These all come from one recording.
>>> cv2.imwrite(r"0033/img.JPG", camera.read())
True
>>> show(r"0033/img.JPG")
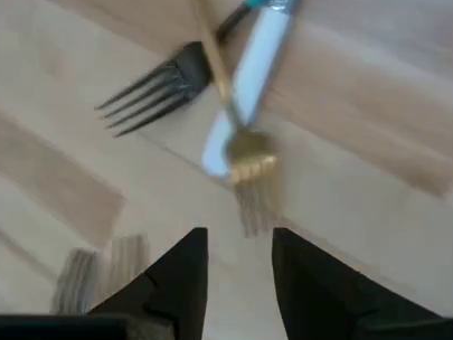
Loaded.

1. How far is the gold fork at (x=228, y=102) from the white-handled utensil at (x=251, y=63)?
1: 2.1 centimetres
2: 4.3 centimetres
1: 2.1 centimetres
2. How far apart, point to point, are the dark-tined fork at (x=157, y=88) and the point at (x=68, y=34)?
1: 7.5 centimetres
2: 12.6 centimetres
1: 7.5 centimetres
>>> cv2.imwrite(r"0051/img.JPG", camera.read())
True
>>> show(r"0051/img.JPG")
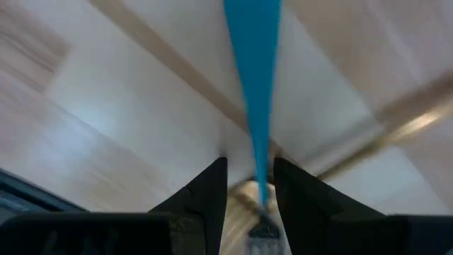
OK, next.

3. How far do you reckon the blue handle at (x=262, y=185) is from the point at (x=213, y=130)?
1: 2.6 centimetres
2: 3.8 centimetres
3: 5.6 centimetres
2: 3.8 centimetres
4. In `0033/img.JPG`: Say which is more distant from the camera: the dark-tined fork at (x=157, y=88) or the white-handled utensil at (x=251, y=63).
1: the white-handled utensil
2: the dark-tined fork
2: the dark-tined fork
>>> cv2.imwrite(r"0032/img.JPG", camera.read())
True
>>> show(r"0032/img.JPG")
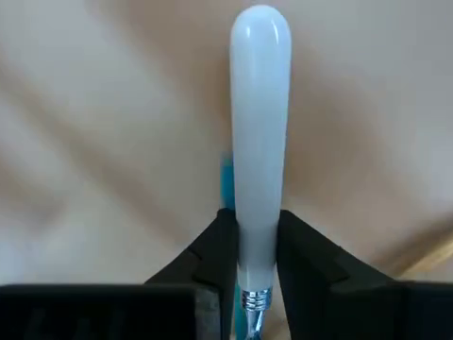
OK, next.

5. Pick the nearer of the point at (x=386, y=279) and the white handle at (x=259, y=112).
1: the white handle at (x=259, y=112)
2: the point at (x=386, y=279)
2: the point at (x=386, y=279)
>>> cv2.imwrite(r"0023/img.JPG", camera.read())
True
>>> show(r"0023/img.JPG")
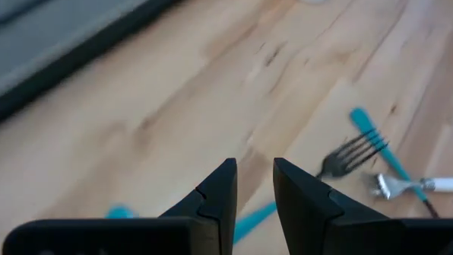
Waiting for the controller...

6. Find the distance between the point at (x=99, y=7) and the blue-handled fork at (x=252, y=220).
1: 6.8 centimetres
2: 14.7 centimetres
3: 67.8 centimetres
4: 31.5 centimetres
4: 31.5 centimetres
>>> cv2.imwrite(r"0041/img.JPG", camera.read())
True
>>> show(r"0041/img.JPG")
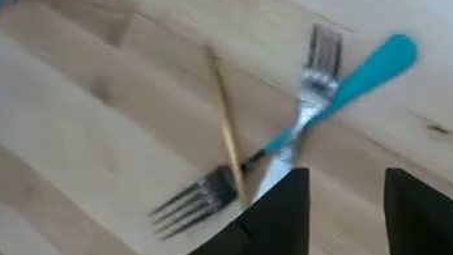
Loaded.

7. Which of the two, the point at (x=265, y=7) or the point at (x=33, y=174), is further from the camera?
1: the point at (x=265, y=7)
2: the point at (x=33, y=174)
2: the point at (x=33, y=174)
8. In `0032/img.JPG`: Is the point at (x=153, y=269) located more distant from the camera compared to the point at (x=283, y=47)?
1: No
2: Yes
2: Yes
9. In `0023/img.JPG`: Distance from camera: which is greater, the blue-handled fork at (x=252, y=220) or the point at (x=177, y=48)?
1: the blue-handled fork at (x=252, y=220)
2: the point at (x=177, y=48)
2: the point at (x=177, y=48)
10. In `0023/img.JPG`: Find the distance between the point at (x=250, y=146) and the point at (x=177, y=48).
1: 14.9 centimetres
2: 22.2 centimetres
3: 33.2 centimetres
1: 14.9 centimetres
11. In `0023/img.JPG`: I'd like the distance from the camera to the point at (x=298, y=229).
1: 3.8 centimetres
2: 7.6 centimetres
2: 7.6 centimetres
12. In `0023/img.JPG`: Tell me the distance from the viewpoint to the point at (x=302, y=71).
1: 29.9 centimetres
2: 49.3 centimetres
1: 29.9 centimetres
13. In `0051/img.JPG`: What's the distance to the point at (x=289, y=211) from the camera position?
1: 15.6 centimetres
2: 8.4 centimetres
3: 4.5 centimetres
2: 8.4 centimetres
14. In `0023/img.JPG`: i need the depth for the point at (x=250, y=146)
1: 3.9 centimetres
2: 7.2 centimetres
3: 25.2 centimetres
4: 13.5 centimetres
3: 25.2 centimetres
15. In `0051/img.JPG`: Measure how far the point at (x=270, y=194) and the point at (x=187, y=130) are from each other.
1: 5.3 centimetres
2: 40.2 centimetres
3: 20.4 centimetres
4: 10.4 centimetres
1: 5.3 centimetres
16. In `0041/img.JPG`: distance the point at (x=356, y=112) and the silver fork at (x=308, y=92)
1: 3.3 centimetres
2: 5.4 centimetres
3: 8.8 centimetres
1: 3.3 centimetres
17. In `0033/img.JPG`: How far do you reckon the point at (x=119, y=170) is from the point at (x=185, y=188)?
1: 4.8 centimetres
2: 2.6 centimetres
1: 4.8 centimetres
